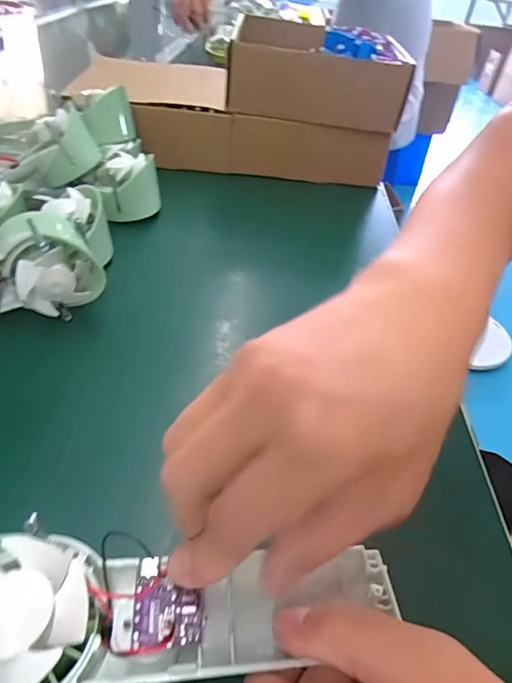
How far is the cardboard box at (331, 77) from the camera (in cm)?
58.4
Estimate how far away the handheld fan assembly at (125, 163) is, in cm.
46.9
